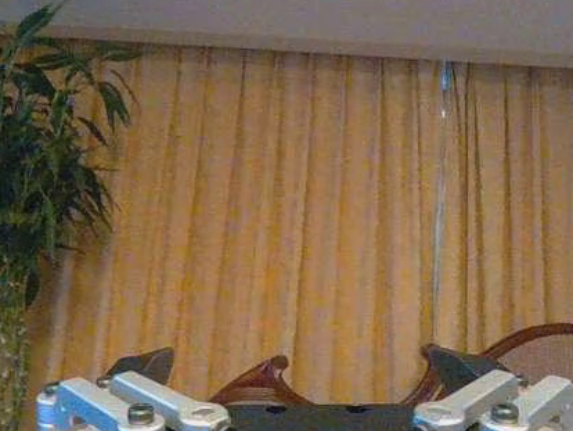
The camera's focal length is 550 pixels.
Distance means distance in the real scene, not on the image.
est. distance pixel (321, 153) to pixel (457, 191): 2 feet
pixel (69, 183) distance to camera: 6 feet
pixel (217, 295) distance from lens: 8 feet
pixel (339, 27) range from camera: 8 feet
